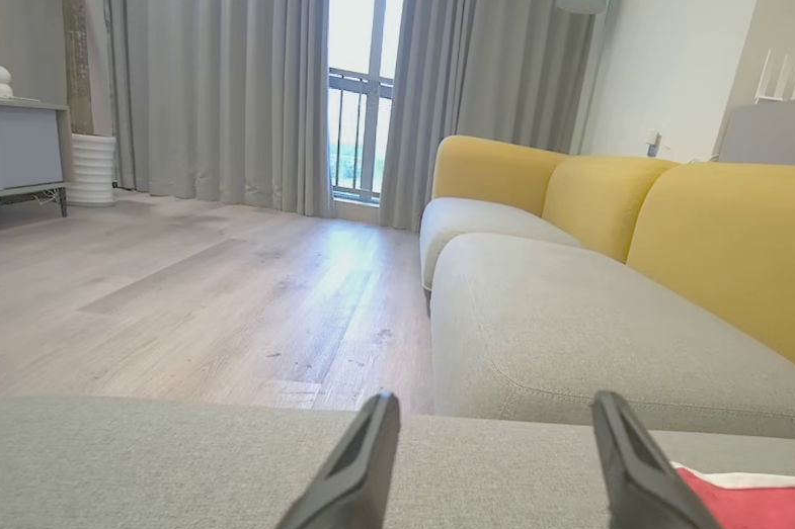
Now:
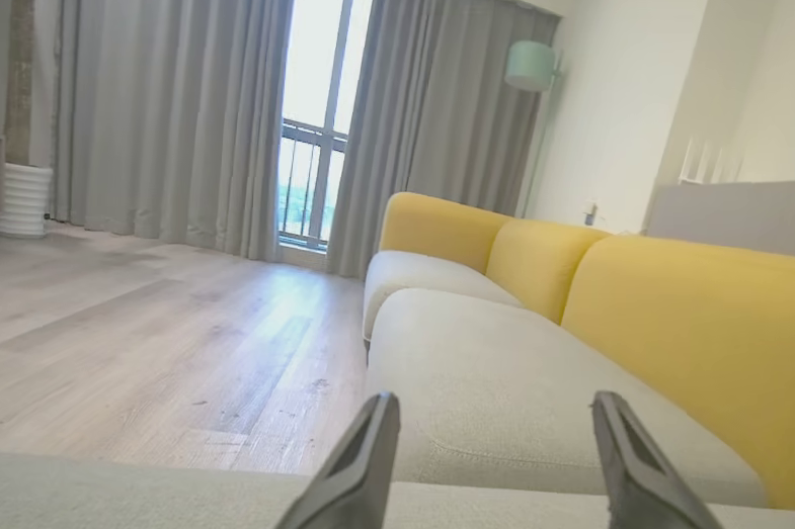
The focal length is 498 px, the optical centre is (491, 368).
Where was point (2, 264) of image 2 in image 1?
[79, 232]
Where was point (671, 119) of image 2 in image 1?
[746, 30]
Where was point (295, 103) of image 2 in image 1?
[339, 50]
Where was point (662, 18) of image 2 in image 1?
out of view
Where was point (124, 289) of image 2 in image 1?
[192, 251]
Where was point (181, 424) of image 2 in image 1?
[258, 375]
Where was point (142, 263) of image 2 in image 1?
[206, 225]
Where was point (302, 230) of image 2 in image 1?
[354, 183]
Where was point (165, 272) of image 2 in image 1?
[228, 232]
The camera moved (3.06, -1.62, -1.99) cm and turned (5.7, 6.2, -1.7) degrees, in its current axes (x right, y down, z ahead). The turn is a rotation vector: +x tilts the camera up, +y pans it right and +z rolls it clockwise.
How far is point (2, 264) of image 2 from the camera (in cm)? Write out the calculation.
Match in image 1: (79, 232)
Lens distortion: too large to triangulate
Depth by eye ~ 192.9 cm
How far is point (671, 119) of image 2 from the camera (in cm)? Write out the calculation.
Match in image 1: (746, 30)
Lens distortion: too large to triangulate
Depth by eye ~ 181.7 cm
